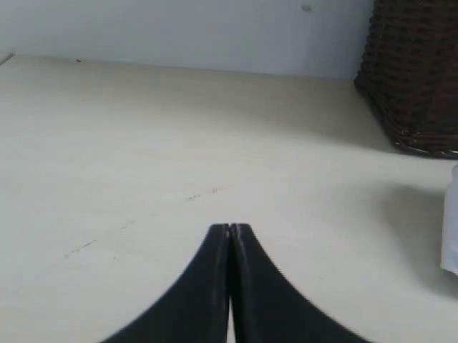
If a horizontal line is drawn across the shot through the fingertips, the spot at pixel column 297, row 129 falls above it.
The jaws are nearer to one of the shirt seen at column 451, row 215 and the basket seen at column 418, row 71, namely the shirt.
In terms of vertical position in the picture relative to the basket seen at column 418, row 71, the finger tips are further down.
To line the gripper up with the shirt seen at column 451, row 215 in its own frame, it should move 0.211 m to the right and 0.100 m down.
